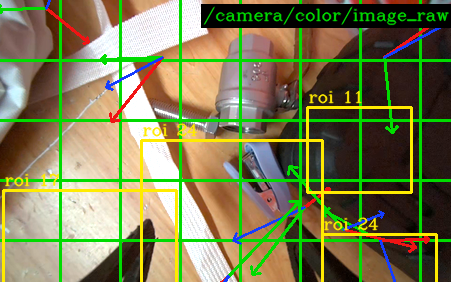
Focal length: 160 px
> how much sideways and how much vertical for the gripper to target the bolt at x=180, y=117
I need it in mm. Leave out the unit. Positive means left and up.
[+32, +41]
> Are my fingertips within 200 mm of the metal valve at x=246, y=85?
Yes.
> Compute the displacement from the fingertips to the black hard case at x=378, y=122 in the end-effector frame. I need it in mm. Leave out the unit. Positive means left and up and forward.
[-90, +54, +20]
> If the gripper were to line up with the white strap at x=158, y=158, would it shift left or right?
left
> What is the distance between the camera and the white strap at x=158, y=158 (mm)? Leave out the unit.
136
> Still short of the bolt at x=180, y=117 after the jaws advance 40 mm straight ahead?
Yes.
